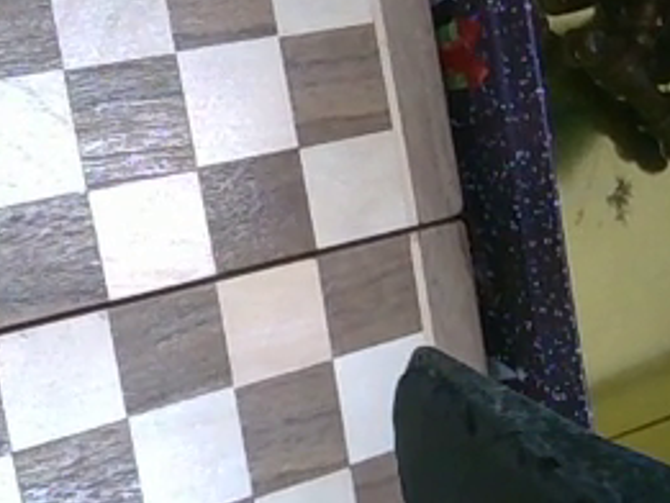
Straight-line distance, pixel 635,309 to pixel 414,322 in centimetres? 10.9
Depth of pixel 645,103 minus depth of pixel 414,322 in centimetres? 6.3
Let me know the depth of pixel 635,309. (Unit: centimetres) 39.8
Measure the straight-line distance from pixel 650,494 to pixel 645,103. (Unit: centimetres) 30.0
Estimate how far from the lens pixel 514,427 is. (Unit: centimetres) 11.6
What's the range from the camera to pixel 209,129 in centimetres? 28.3
